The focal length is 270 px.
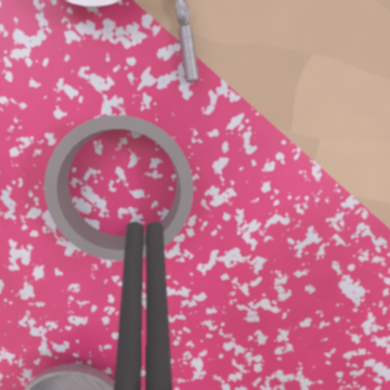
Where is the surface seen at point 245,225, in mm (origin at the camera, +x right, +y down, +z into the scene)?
(33, 22, 203)

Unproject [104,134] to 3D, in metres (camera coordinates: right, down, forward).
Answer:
(-0.061, -0.041, 0.170)

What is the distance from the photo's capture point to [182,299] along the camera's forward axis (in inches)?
8.19

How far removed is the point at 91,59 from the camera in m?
0.159

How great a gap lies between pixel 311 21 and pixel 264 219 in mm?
127

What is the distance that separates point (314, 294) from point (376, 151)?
111 mm

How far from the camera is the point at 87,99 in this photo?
16.3cm

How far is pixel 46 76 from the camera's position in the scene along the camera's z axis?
0.510ft

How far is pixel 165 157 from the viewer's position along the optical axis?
0.181 meters

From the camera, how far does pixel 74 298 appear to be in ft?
0.632

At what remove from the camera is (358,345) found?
0.243m

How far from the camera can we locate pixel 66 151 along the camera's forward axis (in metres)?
0.146

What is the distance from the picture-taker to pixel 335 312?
9.12 inches

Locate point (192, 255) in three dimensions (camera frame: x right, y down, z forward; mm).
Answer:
(-4, 44, 201)
